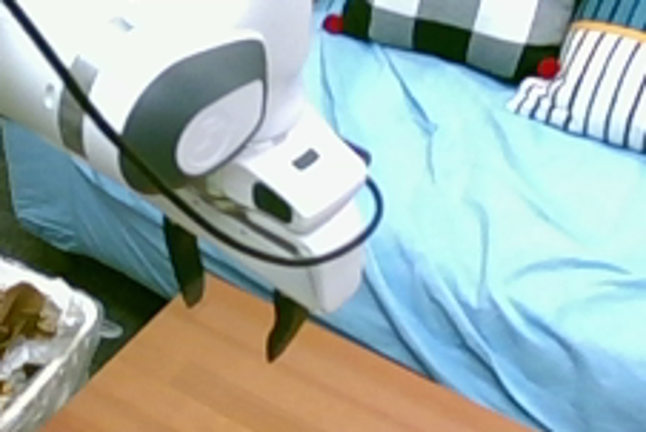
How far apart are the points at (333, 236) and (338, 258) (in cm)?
1.9
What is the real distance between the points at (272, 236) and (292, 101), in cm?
10.0
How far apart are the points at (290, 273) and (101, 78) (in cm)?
22.6
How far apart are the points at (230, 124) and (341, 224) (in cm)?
13.7
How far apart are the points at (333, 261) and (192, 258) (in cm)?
16.7
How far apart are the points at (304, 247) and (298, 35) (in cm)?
14.5
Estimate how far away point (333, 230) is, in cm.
74.7
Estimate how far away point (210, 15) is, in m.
0.628
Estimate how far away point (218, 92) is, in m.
0.624
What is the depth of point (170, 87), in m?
0.614
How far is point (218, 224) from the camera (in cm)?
82.1
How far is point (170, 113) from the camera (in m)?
0.616
